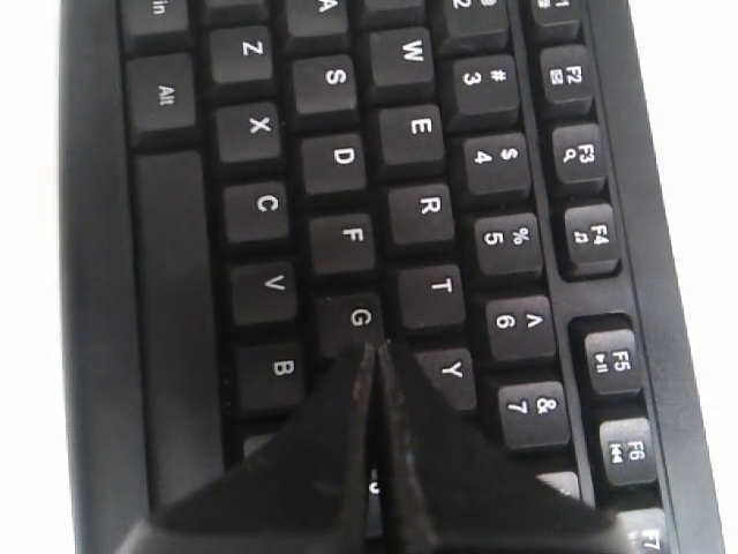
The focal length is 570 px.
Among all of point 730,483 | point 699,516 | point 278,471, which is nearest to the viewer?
point 278,471

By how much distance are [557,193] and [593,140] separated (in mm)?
14

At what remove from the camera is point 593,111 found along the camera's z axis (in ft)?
0.436

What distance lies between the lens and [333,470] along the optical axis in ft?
0.226

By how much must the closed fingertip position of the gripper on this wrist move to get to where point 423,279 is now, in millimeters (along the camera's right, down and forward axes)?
(11, -28, 7)

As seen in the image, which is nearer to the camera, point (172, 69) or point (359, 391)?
point (359, 391)

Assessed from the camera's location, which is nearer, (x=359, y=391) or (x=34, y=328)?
(x=359, y=391)

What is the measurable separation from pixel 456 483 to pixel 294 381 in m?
0.066

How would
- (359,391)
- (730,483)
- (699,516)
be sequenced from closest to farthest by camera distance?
(359,391) < (699,516) < (730,483)

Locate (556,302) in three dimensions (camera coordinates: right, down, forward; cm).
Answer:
(4.2, 1.1, 12.9)

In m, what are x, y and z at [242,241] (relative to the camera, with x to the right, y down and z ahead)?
(-0.028, -0.003, 0.128)

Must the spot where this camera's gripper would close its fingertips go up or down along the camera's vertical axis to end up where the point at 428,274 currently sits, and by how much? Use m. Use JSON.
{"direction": "up", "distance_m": 0.029}

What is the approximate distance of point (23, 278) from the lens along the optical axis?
14.5cm

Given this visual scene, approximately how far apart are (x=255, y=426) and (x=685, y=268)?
11.5 cm

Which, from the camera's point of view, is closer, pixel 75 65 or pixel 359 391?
pixel 359 391

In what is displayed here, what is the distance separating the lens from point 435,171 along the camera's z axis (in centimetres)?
13.1

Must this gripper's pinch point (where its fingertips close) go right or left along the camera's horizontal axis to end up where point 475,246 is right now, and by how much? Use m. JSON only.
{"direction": "right", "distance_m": 0.023}

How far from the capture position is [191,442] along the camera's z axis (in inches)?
4.88

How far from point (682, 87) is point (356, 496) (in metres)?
0.142

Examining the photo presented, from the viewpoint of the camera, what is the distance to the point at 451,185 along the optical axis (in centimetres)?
13.2

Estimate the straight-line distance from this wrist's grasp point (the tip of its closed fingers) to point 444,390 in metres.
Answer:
0.016

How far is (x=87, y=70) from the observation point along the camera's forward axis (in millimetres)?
138

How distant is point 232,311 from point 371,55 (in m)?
0.067

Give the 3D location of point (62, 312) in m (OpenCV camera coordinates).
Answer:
(-0.072, 0.014, 0.135)

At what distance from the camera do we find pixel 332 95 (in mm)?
132

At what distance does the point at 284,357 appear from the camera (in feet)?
0.412

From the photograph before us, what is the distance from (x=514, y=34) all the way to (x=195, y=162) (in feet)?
0.264
